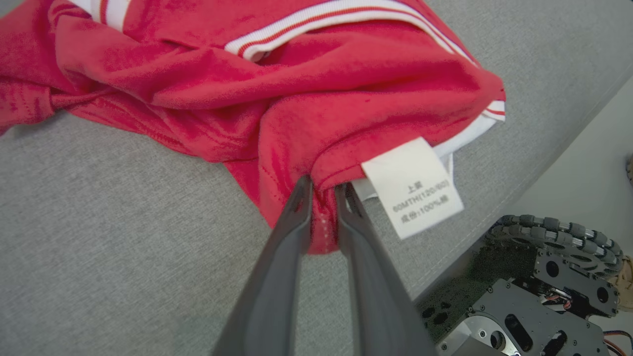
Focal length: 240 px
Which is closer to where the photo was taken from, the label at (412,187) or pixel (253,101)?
The label at (412,187)
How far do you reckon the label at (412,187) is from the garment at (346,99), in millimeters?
About 46 mm
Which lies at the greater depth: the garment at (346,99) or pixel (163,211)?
Pixel (163,211)
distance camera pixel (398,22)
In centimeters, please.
About 12.7 cm
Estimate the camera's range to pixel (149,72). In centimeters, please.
About 11.2 cm
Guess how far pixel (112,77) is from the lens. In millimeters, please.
About 109 mm
